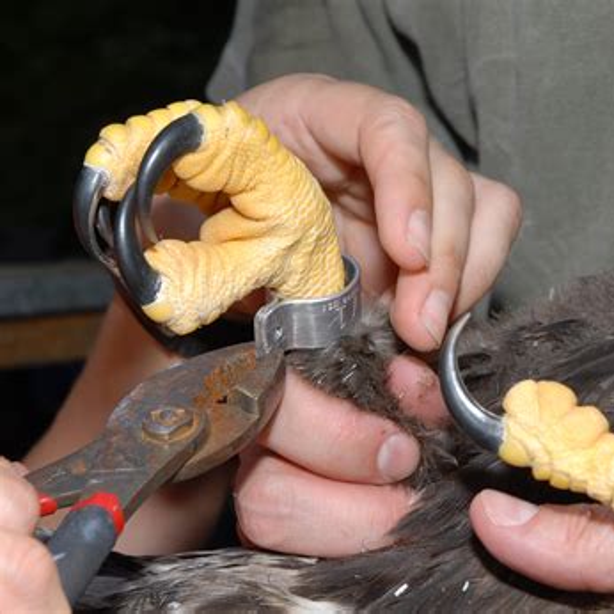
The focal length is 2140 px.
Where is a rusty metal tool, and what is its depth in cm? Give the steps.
Location: (180, 430)
Edges: (48, 543), (357, 274)
Size in pixels = sqrt((357 - 48)^2 + (543 - 274)^2) = 410 px
True size: about 12.0 cm
Depth = focal length * true size / size in pixels = 2140 * 12.0 / 410 = 62.6 cm
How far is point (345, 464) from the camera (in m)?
0.725
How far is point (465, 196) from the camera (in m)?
0.740
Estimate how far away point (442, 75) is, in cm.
88.4
